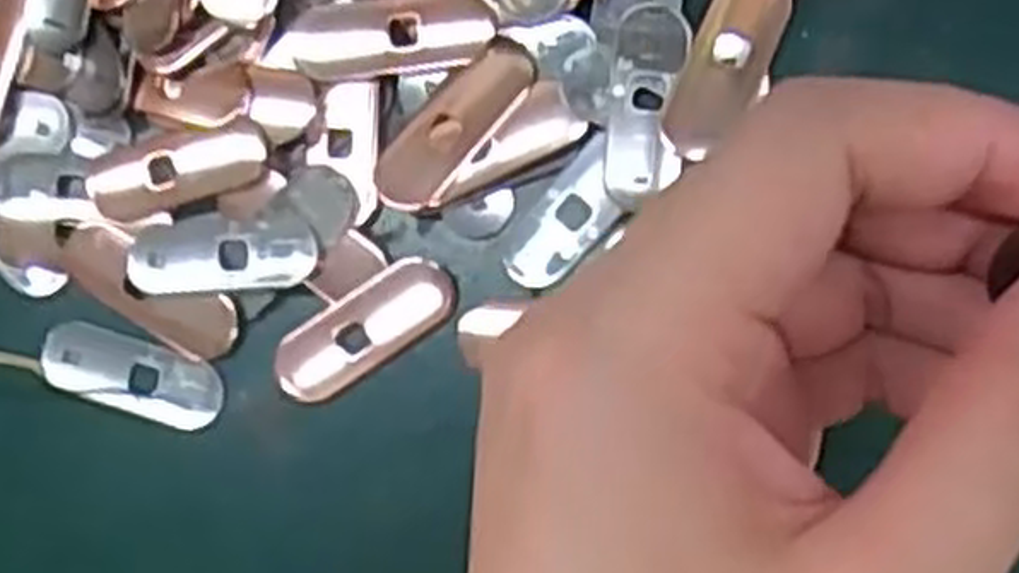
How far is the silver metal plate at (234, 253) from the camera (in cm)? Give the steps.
Edge pixels: (126, 260), (321, 249)
True span ~ 5.0 cm
Apparent span = sqrt((321 - 126)**2 + (260 - 249)**2) = 195 px
Focal length ~ 1260 px
Depth = focal length * true span / apparent span = 1260 * 5.0 / 195 = 32.3 cm
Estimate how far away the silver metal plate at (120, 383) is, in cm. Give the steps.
Edge pixels: (42, 345), (224, 405)
True span ~ 5.0 cm
Apparent span = sqrt((224 - 42)**2 + (405 - 345)**2) = 192 px
Depth = focal length * true span / apparent span = 1260 * 5.0 / 192 = 32.8 cm
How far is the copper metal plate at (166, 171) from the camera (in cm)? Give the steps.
Edge pixels: (88, 196), (266, 142)
True span ~ 4.8 cm
Apparent span = sqrt((266 - 88)**2 + (196 - 142)**2) = 186 px
Depth = focal length * true span / apparent span = 1260 * 4.8 / 186 = 32.5 cm
